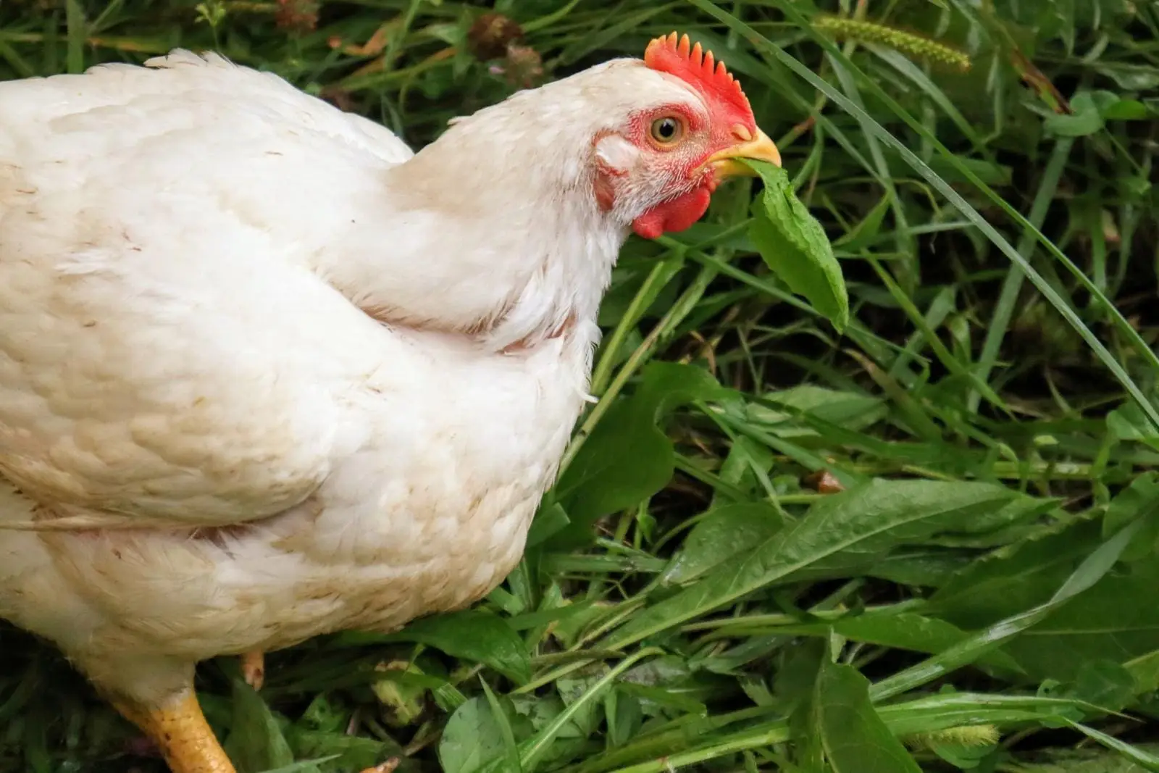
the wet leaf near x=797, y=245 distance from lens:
0.463 m
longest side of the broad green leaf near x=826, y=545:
0.161 m
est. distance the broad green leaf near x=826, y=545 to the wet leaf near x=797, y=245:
0.138 m
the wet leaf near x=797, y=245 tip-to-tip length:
0.063 m
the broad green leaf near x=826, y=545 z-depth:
0.550 m
